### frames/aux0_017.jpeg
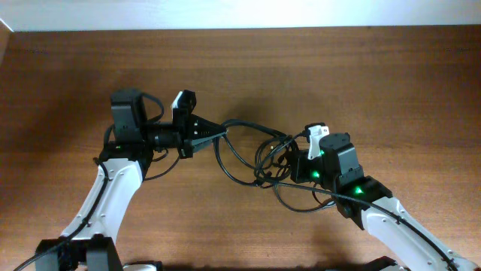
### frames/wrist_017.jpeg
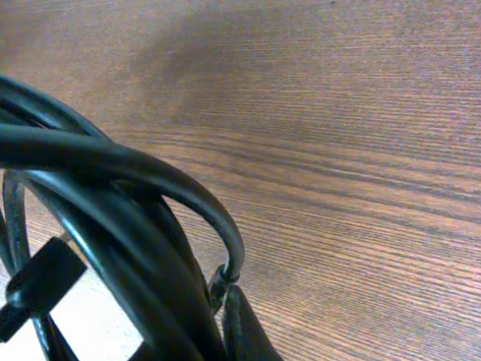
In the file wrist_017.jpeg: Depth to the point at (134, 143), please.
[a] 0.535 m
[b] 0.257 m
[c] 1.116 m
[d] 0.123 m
[b] 0.257 m
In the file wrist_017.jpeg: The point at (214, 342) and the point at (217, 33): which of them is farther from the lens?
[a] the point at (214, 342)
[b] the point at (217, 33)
[b] the point at (217, 33)
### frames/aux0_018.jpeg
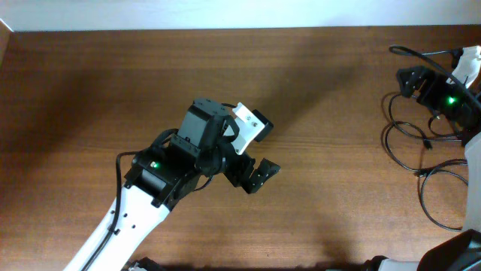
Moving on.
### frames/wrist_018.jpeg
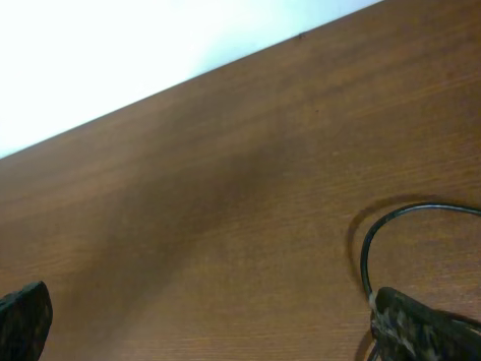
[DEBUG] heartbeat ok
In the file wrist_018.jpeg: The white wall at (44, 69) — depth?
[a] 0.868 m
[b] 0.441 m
[b] 0.441 m
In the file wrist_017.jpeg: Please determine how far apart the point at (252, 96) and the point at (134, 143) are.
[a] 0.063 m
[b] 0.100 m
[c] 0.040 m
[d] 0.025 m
[b] 0.100 m
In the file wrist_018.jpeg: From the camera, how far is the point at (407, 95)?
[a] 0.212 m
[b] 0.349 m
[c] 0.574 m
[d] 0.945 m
[b] 0.349 m
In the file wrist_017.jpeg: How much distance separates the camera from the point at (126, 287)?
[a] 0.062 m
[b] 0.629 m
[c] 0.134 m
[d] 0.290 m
[a] 0.062 m
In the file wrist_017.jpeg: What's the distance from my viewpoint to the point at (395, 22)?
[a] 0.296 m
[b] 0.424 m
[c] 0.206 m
[c] 0.206 m
